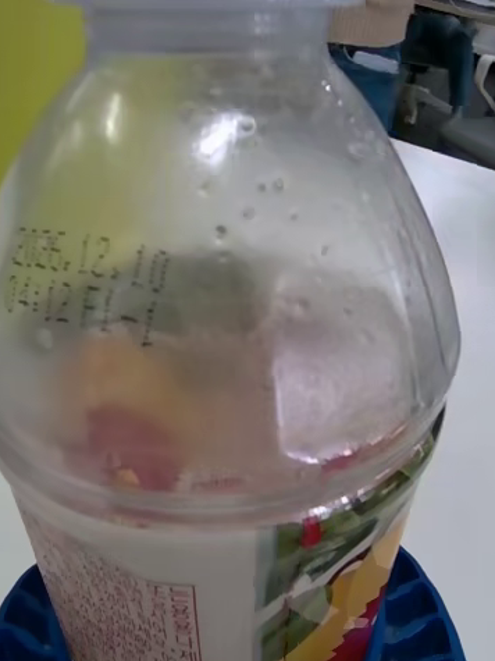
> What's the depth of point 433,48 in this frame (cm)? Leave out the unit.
301.1
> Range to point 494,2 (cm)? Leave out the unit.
280.4
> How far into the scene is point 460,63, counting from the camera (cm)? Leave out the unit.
279.0
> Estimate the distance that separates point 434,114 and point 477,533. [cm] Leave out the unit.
328.8
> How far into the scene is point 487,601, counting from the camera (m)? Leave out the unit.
0.239
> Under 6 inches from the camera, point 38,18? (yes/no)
no
